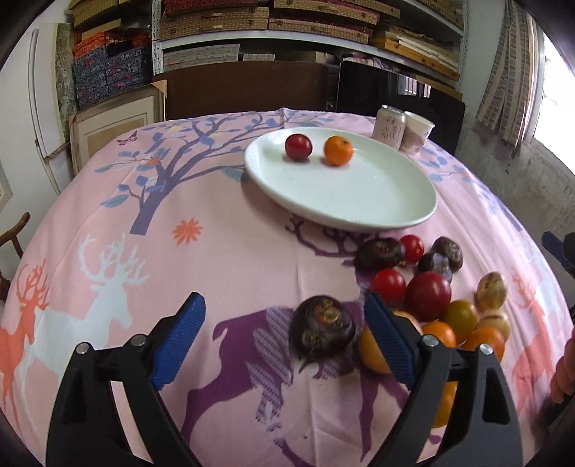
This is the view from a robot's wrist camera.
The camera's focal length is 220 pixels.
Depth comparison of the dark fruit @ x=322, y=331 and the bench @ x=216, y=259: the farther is the bench.
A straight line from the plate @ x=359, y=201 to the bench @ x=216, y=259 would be 17.5 centimetres long.
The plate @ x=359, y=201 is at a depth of 25.2 centimetres.
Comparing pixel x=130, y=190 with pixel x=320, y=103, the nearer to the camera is pixel x=130, y=190.
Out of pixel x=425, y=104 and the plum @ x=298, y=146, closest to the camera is the plum @ x=298, y=146.
